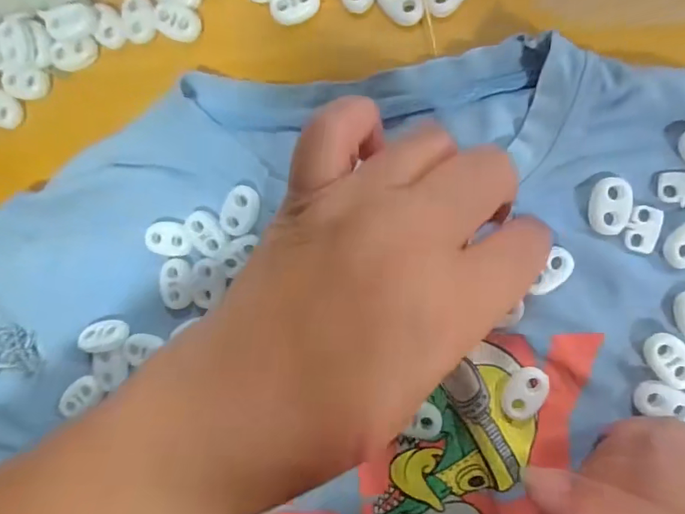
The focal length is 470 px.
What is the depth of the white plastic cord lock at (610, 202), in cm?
18.4
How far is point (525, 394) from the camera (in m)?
0.185
